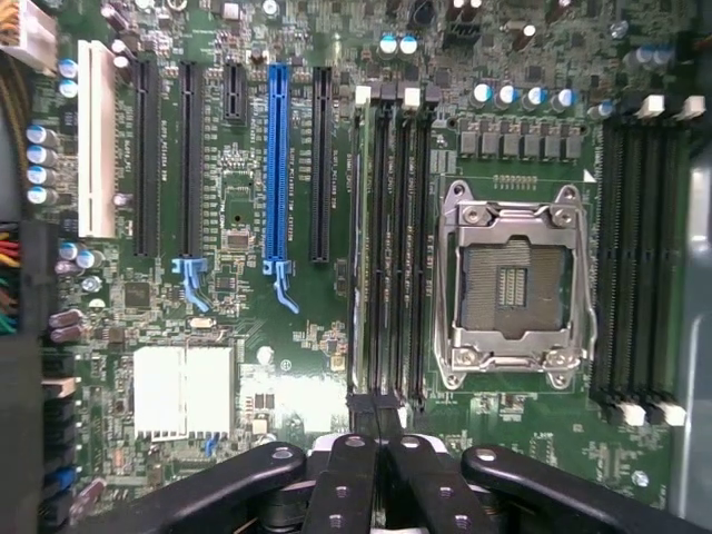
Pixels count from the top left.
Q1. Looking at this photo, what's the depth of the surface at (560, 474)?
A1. 93 mm.

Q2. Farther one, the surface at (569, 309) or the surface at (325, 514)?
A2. The surface at (569, 309).

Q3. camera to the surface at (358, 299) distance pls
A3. 212 mm.

